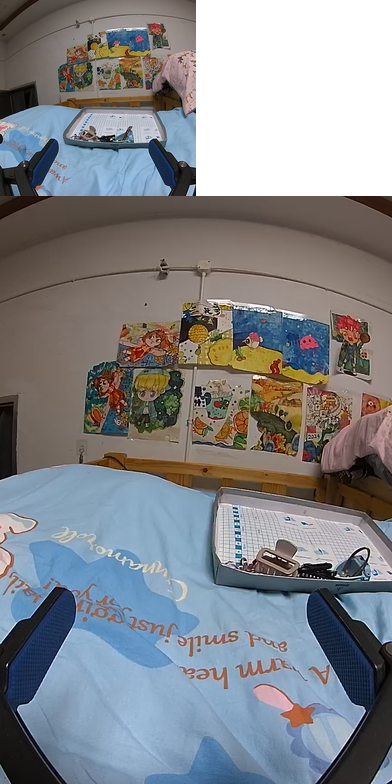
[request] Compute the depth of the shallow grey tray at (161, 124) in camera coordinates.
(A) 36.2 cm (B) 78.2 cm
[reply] (A)
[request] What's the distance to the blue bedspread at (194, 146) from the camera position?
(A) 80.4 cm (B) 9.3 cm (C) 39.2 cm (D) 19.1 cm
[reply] (D)
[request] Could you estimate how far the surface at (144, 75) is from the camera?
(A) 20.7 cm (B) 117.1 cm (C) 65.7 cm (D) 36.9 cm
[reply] (B)
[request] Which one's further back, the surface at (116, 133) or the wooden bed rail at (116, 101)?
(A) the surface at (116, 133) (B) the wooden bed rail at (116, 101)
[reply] (B)
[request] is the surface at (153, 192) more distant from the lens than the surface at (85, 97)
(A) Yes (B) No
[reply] (B)
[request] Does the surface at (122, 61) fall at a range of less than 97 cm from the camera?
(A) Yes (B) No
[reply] (B)
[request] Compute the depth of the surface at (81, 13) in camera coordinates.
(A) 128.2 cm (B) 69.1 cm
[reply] (A)
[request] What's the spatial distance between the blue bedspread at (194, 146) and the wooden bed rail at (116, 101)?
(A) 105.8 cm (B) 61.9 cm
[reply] (A)
